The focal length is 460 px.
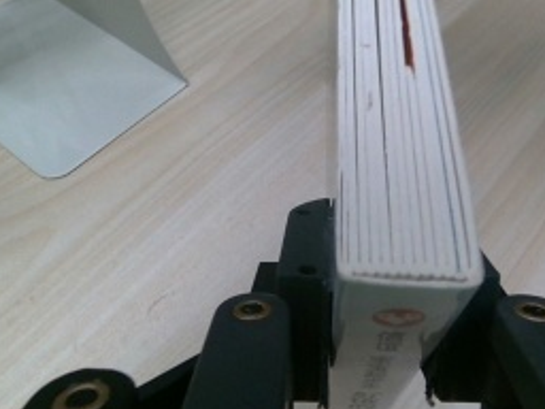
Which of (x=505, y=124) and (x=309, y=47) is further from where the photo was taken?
(x=309, y=47)

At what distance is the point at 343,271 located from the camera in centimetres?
6.0

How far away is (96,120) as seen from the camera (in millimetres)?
243

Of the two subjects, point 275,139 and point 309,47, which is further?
point 309,47

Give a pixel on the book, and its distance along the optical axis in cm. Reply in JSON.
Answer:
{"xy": [401, 154], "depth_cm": 7.0}

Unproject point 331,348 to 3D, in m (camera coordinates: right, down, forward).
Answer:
(0.010, 0.025, 0.079)

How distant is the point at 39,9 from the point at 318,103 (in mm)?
180

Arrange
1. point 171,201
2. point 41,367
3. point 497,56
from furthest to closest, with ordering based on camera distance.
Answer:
point 497,56
point 171,201
point 41,367

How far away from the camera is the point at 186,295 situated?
0.621ft

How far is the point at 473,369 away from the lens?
0.249ft

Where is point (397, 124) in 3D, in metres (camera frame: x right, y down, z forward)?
(0.020, -0.013, 0.073)

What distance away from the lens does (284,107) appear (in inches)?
9.59

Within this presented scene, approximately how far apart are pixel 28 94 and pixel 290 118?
13.5 cm

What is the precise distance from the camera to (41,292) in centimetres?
19.3

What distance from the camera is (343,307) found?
0.07 metres

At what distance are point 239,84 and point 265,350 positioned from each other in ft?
0.69

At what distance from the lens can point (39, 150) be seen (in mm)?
233
